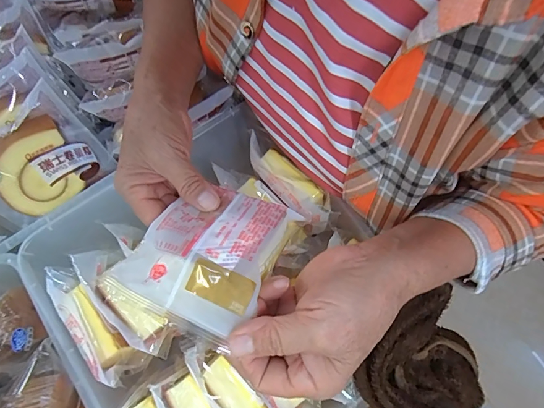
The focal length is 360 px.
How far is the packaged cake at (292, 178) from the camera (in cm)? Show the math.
Edges: (250, 137), (327, 223)
Actual size ≈ 11.0 cm
Size in the image = √((327 − 250)² + (223 − 137)²) = 115 px
Distance from the camera = focal length × actual size / size in the image = 360 × 11.0 / 115 = 34.4 cm
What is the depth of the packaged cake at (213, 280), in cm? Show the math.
Edges: (248, 196), (142, 337)
Actual size ≈ 12.2 cm
Size in the image = √((248 − 142)² + (337 − 196)²) = 176 px
Distance from the camera = focal length × actual size / size in the image = 360 × 12.2 / 176 = 25.0 cm
